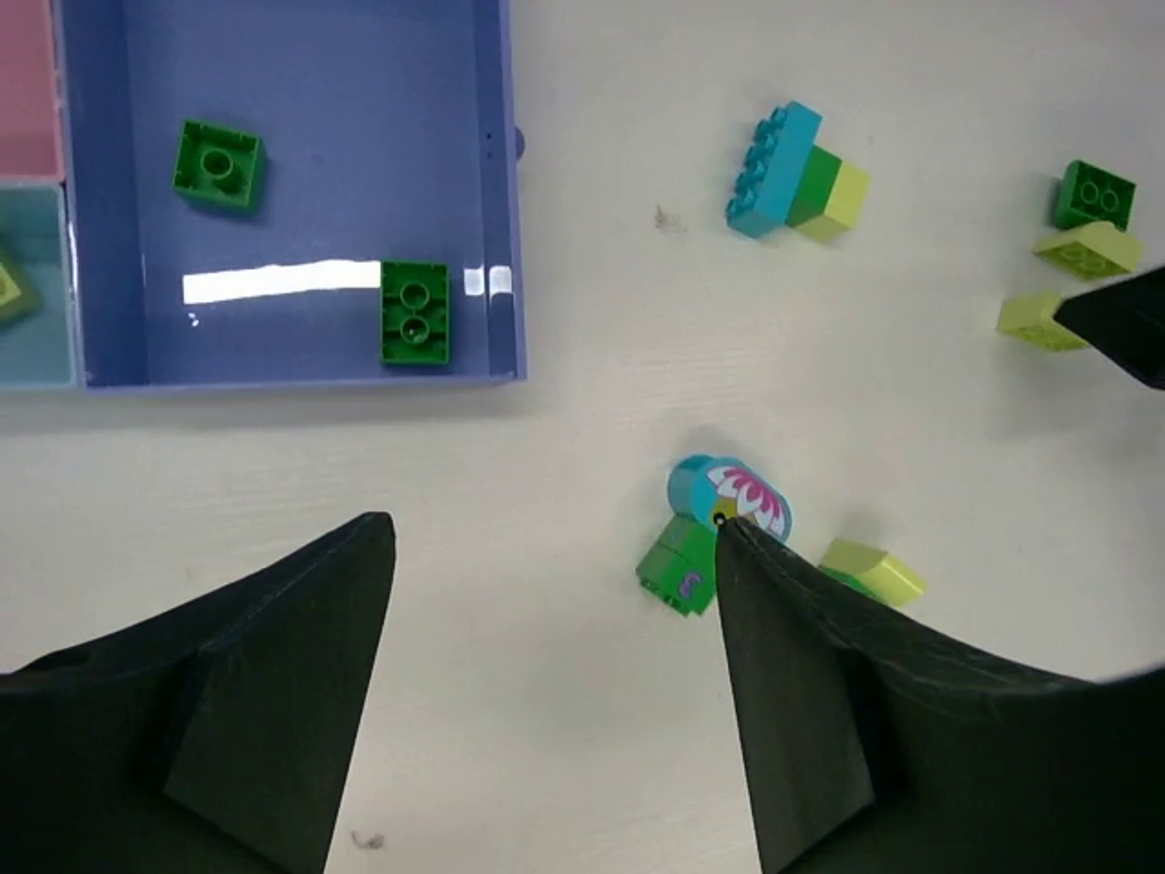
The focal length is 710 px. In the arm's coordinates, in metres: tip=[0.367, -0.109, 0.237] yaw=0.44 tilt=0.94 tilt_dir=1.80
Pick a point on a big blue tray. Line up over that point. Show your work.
Big blue tray: at (377, 101)
Going straight down, the gripper lands at: (448, 490)
Offset right in the image ≈ -0.037 m
Offset up in the image ≈ 0.190 m
Image right, in the arm's axes = (cos(yaw), sin(yaw)) = (cos(0.44), sin(0.44)) = (0.905, 0.426)
Image up, in the arm's axes = (-sin(yaw), cos(yaw)) = (-0.426, 0.905)
Move = offset right · image right + offset up · image up = -0.037 · (0.905, 0.426) + 0.190 · (-0.426, 0.905) = (-0.114, 0.156) m
Target = tip + move = (0.367, -0.109) + (-0.114, 0.156) = (0.253, 0.047) m
Length of the move = √((-0.114)² + 0.156²) = 0.193 m
Already lined up (within 0.02 m)? 0.193 ≥ 0.02, so no
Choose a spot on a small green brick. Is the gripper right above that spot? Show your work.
Small green brick: at (814, 190)
Going straight down, the gripper lands at: (448, 490)
Offset right in the image ≈ 0.184 m
Offset up in the image ≈ 0.158 m
Image right, in the arm's axes = (cos(yaw), sin(yaw)) = (cos(0.44), sin(0.44)) = (0.905, 0.426)
Image up, in the arm's axes = (-sin(yaw), cos(yaw)) = (-0.426, 0.905)
Move = offset right · image right + offset up · image up = 0.184 · (0.905, 0.426) + 0.158 · (-0.426, 0.905) = (0.099, 0.221) m
Target = tip + move = (0.367, -0.109) + (0.099, 0.221) = (0.466, 0.112) m
Length of the move = √(0.099² + 0.221²) = 0.242 m
Lined up (within 0.02 m)? 0.242 ≥ 0.02, so no
